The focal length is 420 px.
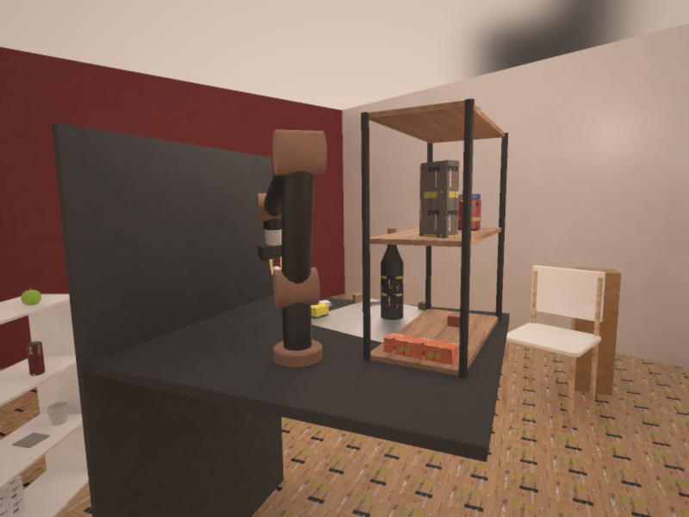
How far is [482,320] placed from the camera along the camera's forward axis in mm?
1326

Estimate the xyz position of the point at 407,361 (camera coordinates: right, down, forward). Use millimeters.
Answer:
(150, 244, 993)

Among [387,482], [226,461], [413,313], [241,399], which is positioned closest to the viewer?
[241,399]

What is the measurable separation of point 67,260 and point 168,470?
0.735m

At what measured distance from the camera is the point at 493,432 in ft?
7.689

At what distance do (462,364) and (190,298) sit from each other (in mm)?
890

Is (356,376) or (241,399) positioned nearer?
(241,399)

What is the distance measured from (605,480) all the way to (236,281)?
74.42 inches

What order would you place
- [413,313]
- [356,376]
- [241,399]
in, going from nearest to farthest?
[241,399] < [356,376] < [413,313]

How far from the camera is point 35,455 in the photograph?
1676 mm

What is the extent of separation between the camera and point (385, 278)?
1.377 meters

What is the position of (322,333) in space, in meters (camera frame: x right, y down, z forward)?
(-0.066, 0.226, 1.260)

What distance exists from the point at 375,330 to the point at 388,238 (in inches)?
15.20

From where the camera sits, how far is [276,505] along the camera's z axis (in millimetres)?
1802

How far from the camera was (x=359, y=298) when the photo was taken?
1.638 meters

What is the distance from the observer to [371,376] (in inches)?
37.40

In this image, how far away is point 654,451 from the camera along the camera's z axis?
213.9 centimetres

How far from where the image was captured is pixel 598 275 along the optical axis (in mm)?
2503

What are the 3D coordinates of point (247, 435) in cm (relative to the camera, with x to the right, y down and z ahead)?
(-39.0, 71.3, 168.9)

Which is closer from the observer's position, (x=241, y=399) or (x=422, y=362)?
(x=241, y=399)

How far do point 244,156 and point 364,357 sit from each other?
950 millimetres

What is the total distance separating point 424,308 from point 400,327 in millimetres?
223
